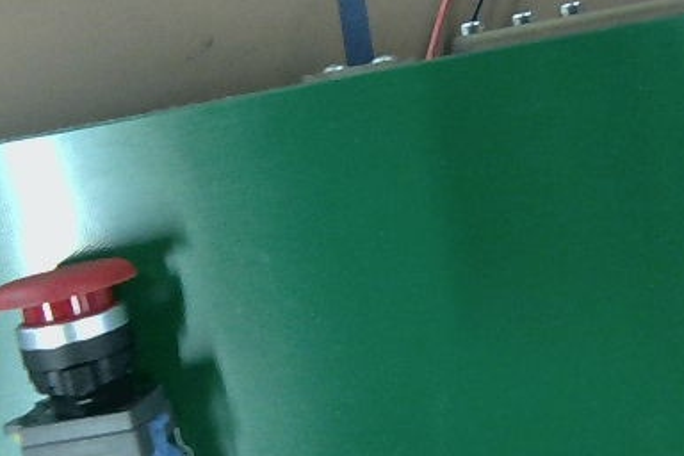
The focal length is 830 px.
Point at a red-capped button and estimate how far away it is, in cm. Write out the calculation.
Pixel: (73, 291)
Edges: (8, 309), (136, 273)
Size in the image = √((136 - 8)² + (309 - 273)²) = 133 px
Real size ≈ 3.5 cm
Depth = focal length · real size / size in the image = 830 · 3.5 / 133 = 21.8 cm
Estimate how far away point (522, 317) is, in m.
0.237
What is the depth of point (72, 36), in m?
0.313
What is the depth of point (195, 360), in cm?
24.5
